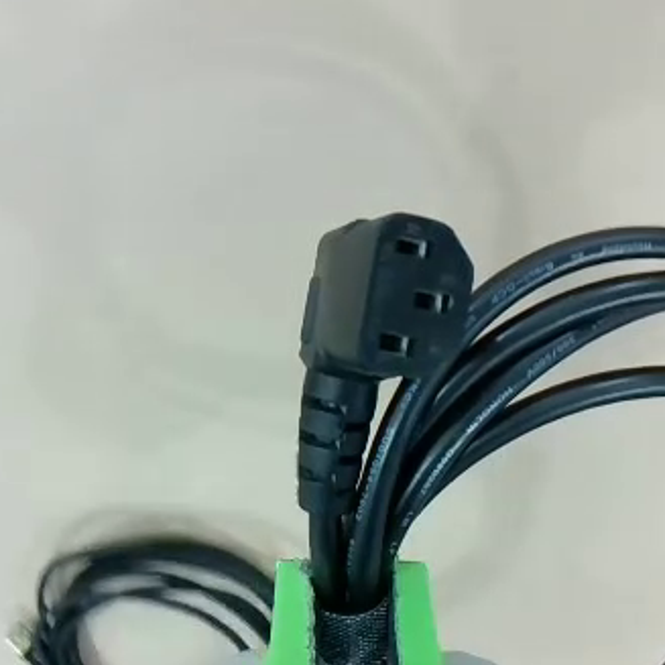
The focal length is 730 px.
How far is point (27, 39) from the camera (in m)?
0.23
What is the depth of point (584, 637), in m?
0.31
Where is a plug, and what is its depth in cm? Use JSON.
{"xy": [393, 275], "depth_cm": 10.8}
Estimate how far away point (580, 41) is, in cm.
21.7
